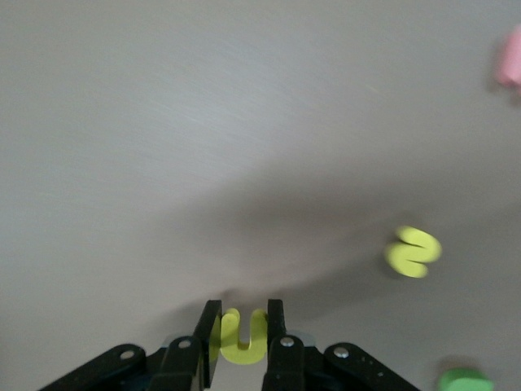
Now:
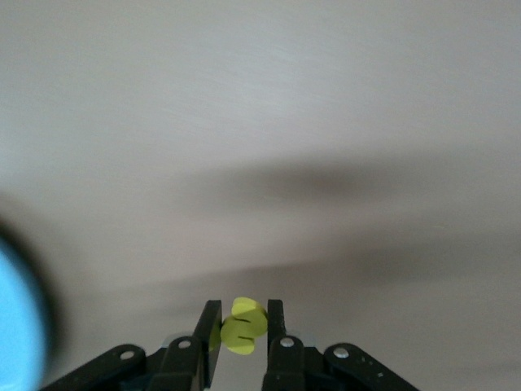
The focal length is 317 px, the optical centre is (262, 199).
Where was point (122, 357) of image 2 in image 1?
on the gripper
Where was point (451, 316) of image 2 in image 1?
[428, 202]
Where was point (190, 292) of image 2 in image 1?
[101, 255]
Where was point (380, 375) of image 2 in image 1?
on the gripper
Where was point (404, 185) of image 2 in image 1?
[321, 48]
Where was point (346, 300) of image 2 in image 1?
[294, 216]
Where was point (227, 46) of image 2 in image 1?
out of view
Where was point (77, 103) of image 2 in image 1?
out of view
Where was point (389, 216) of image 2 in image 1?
[314, 92]
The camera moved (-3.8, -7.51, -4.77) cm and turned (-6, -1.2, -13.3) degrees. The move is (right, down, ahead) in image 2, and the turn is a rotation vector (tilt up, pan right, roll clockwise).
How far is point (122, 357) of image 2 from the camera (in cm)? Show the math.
Same point in image 1: it moves with the camera, so can't triangulate
Depth by eye ≈ 10.7 cm
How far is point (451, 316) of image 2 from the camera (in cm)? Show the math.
Same point in image 1: (428, 202)
Lens distortion: small
With the camera's turn undone = (428, 202) rotated by (6, 1.2, 13.3) degrees = (435, 208)
Disparity in y = 208 − 316 = -108 px
Pixels from centre = 208 − 199 = 9 px
Depth = (focal length × move down − pixels from centre × move ahead) ÷ disparity = (317 × (-7.51) − 9 × (-4.77)) ÷ (-108) = (-2380.67 − (-42.93)) ÷ (-108) = -2337.74 ÷ (-108) = 21.6 cm
